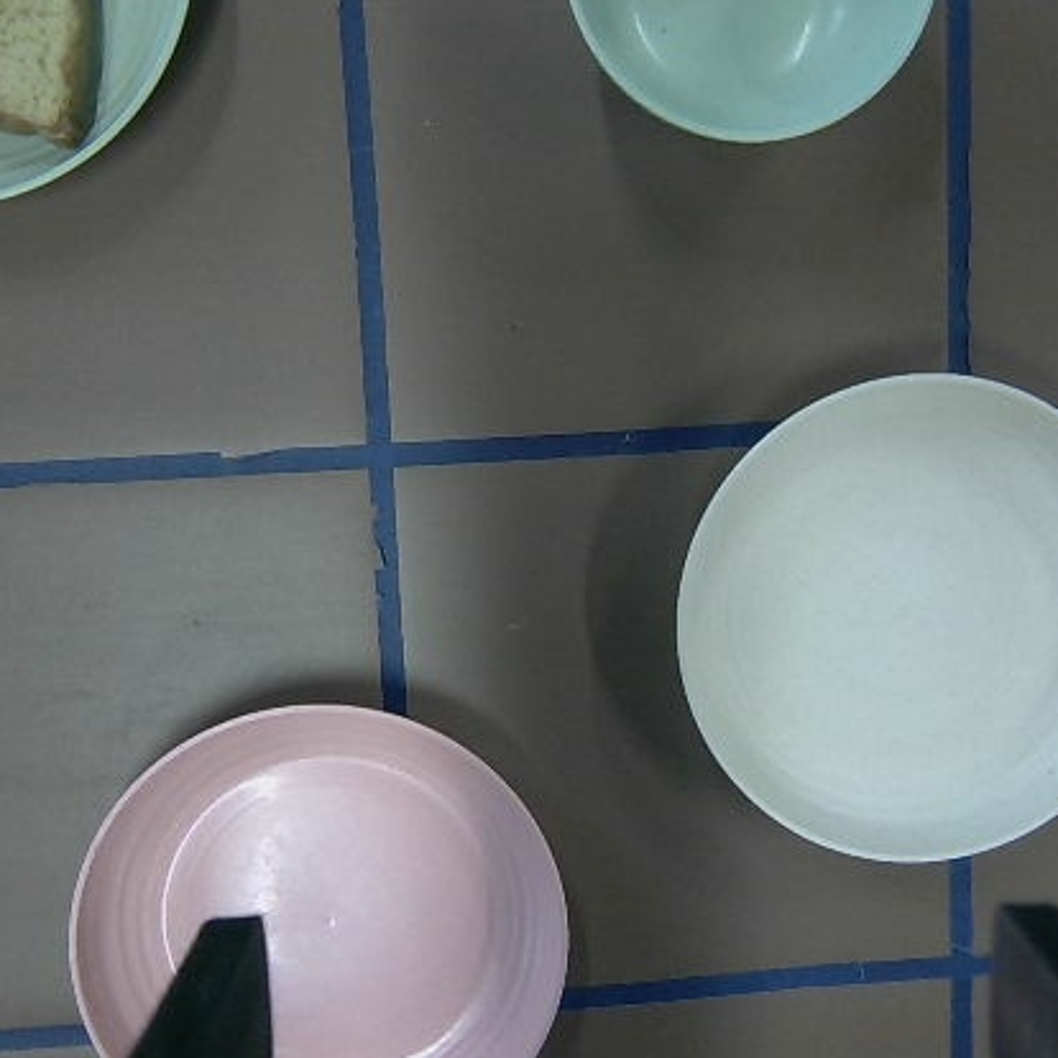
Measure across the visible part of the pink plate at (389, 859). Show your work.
Real size: about 20.7 cm
Edge pixels: (72, 913), (566, 913)
Size in pixels = 566 - 72 = 494 px
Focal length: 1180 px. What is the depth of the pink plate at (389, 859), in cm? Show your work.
Distance from the camera = focal length * real size / size in pixels = 1180 * 20.7 / 494 = 49.4 cm
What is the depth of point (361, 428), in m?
0.489
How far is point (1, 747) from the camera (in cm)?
49.7
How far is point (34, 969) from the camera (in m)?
0.509
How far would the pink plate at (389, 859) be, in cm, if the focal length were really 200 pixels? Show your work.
Distance from the camera = focal length * real size / size in pixels = 200 * 20.7 / 494 = 8.4 cm
